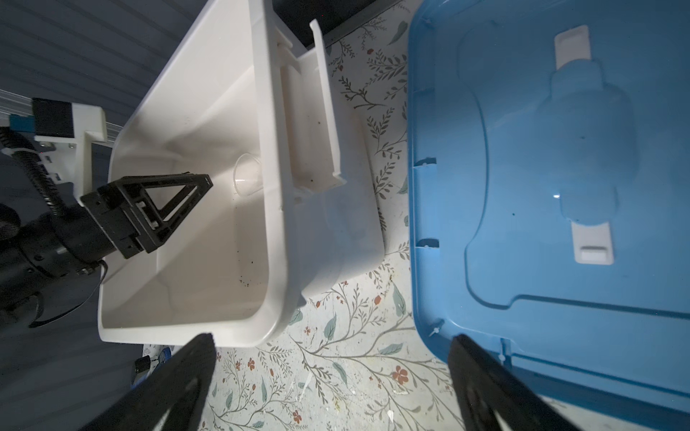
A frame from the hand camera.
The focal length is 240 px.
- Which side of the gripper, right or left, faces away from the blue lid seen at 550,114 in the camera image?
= left
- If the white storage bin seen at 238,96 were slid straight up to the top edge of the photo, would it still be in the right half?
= no
